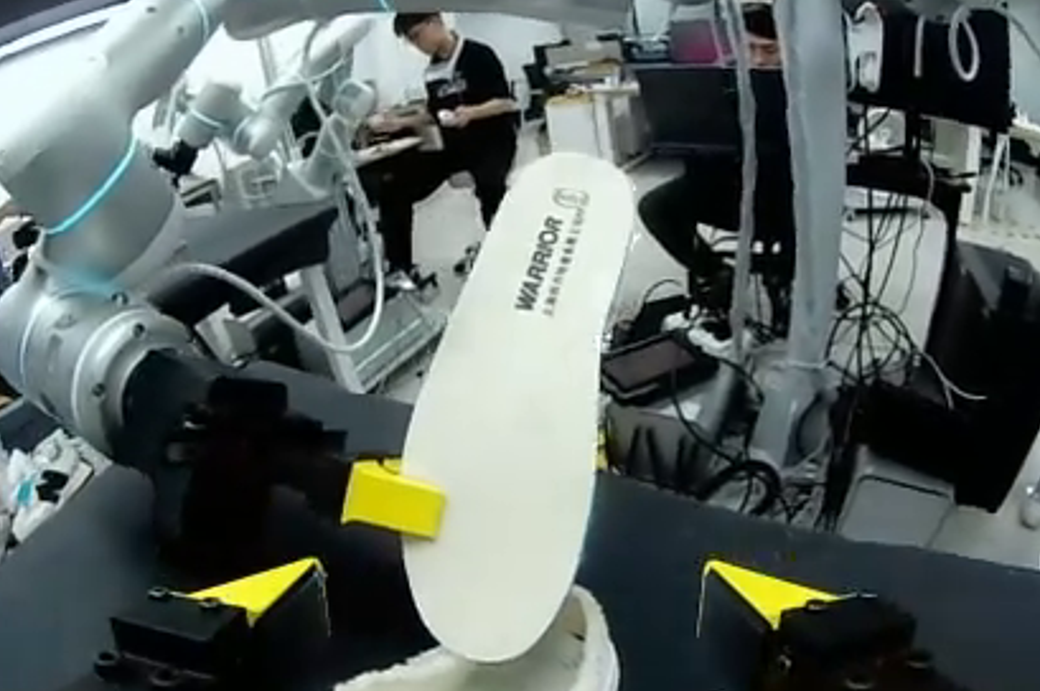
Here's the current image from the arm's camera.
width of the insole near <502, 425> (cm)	7.5
